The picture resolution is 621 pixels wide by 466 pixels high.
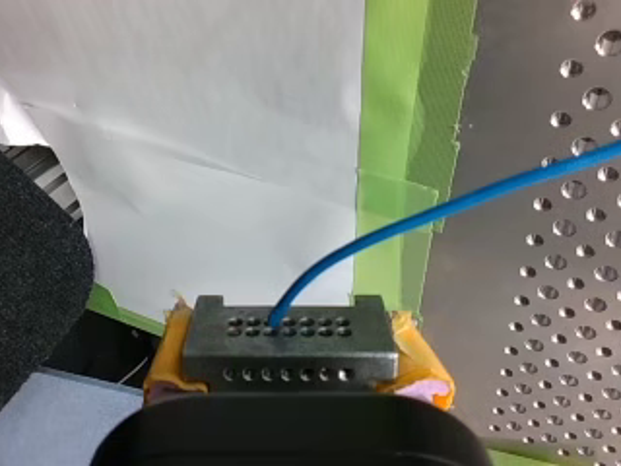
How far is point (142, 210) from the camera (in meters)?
0.410

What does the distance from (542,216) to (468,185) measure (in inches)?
1.28

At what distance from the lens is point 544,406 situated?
337 mm

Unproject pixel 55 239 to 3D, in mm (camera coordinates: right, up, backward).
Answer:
(-207, -5, -464)

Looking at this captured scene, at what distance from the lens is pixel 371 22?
0.228 meters

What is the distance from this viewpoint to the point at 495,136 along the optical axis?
0.237 m

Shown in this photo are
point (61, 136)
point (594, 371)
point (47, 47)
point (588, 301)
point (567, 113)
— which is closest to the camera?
point (567, 113)

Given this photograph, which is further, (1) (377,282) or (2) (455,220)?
(1) (377,282)

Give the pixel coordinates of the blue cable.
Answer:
(484, 195)

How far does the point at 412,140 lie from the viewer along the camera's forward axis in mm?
255

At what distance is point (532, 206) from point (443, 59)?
0.074 m

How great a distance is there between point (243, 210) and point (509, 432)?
0.699 feet

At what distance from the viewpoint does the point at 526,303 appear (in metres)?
0.291

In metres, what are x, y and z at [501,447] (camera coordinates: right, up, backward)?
(0.123, -0.138, -0.381)

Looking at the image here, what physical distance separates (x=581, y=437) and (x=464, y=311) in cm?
10.7

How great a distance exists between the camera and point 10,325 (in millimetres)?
432

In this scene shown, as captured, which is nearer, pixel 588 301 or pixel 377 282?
pixel 588 301

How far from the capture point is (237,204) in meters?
0.346
